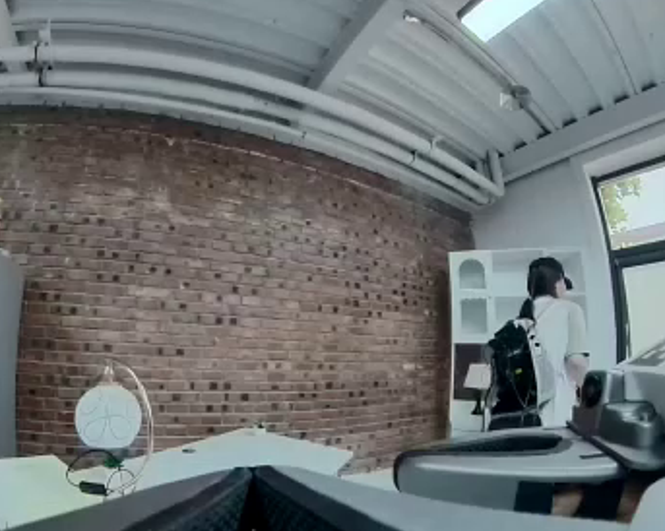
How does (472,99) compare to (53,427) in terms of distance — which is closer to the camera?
(53,427)

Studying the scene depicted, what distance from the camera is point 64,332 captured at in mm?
978

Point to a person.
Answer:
(553, 351)

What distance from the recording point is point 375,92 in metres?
2.093

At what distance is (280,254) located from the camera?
1.755 m

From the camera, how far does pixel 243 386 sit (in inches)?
56.15

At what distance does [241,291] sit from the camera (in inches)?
61.27

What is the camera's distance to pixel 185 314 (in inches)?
53.03

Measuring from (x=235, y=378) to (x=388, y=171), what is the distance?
1.939 metres

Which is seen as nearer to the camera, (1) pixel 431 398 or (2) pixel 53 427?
(2) pixel 53 427

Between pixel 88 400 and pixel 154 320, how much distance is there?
982 millimetres

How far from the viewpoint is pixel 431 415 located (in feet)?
7.254

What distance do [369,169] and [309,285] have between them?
1145mm

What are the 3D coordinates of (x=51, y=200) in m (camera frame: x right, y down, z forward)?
(-1.384, -0.418, 1.077)

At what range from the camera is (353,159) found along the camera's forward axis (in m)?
2.261

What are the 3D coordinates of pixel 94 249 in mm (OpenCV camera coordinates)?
(-1158, -135, 1158)

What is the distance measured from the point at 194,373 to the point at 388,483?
1.638 metres

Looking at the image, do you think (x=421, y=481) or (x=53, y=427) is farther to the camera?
(x=53, y=427)
